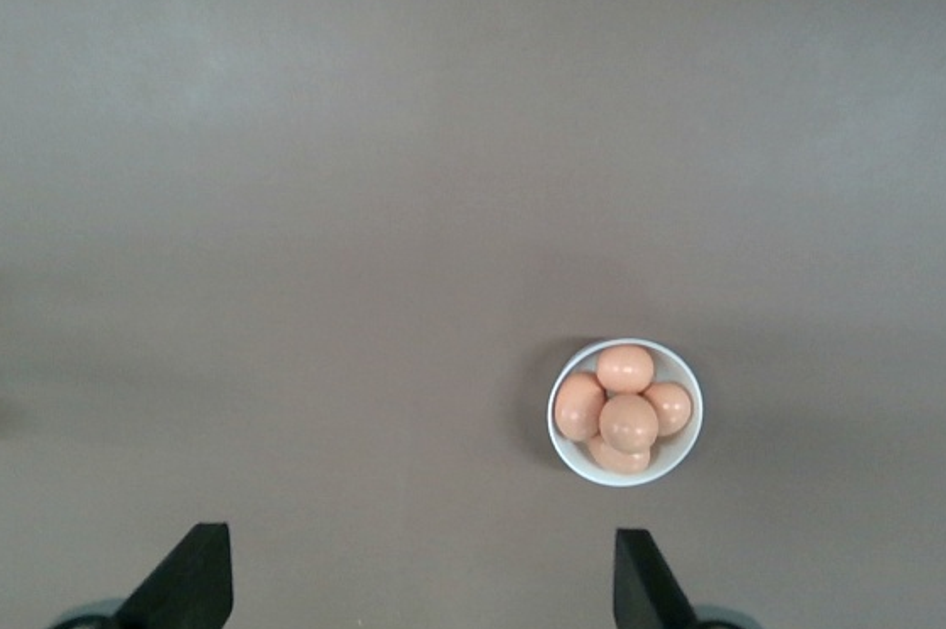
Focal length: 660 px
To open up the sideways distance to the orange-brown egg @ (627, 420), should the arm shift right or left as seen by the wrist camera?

left

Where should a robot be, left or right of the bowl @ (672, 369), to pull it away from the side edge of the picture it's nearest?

left

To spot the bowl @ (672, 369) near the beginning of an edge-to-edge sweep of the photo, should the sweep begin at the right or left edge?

right

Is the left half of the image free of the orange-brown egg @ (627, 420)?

yes

